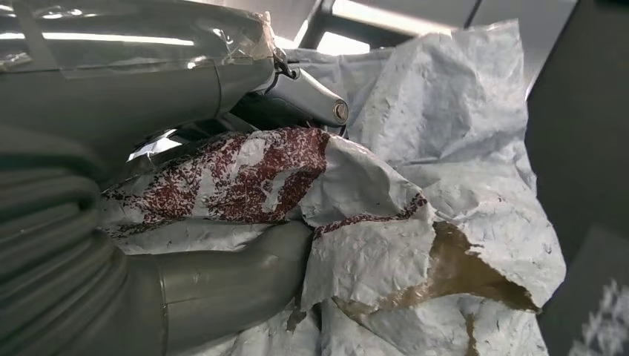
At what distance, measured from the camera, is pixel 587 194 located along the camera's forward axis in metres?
0.15

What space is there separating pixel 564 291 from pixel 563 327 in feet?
0.05

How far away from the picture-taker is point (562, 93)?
16.7 cm

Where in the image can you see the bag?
[415, 223]

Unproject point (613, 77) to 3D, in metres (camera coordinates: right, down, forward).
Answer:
(0.150, -0.052, 0.160)

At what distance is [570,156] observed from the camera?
0.16 m

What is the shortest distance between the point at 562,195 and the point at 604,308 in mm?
53

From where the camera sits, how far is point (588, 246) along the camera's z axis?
0.15 metres

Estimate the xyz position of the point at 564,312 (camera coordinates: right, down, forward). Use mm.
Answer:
(118, 63, 149)

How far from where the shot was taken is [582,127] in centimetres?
16.1

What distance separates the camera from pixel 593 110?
0.16 meters

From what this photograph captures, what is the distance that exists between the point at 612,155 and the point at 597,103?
28 millimetres

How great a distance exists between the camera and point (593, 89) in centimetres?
16.2

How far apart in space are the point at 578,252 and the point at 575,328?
3.5cm

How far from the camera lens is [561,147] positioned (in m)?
0.16
